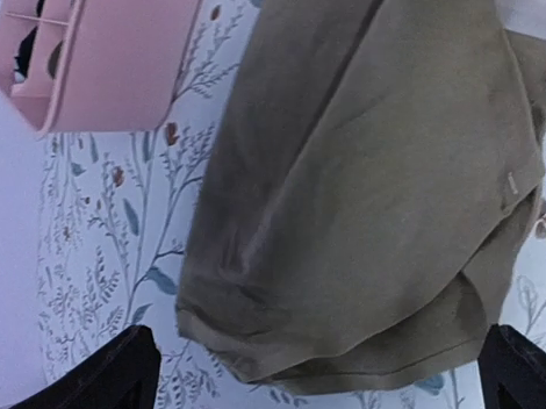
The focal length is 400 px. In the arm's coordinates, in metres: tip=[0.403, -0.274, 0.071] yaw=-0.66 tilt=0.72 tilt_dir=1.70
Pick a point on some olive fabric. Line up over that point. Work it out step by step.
Olive fabric: at (370, 199)
Spot straight below the gripper: (406, 287)
Offset right in the image ≈ -0.015 m
Offset up in the image ≈ 0.035 m
Image right, in the arm's axes = (cos(yaw), sin(yaw)) = (cos(-0.66), sin(-0.66)) = (0.790, -0.613)
Image up, in the arm's axes = (-sin(yaw), cos(yaw)) = (0.613, 0.790)
Move = offset right × image right + offset up × image up = -0.015 × (0.790, -0.613) + 0.035 × (0.613, 0.790) = (0.010, 0.037) m
Goal = tip + move = (0.403, -0.274) + (0.010, 0.037) = (0.413, -0.237) m
Length of the move = √(0.010² + 0.037²) = 0.038 m
Already lined up (within 0.02 m)? 0.038 ≥ 0.02, so no
